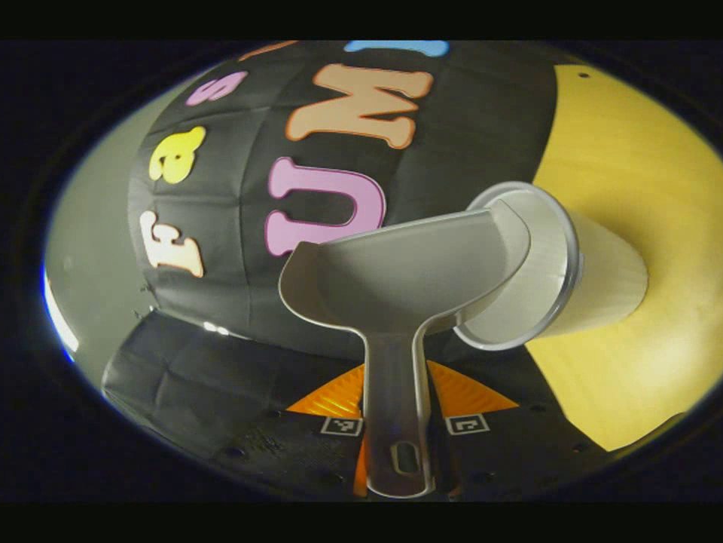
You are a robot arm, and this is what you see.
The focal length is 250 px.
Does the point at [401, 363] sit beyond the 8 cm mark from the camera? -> yes
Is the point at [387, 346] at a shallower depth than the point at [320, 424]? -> no
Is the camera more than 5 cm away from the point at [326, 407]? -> yes
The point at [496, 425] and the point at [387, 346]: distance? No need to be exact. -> about 7 cm
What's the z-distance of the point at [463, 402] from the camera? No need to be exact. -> about 8 cm
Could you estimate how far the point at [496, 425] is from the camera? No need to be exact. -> about 5 cm
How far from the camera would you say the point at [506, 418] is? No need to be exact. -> about 6 cm
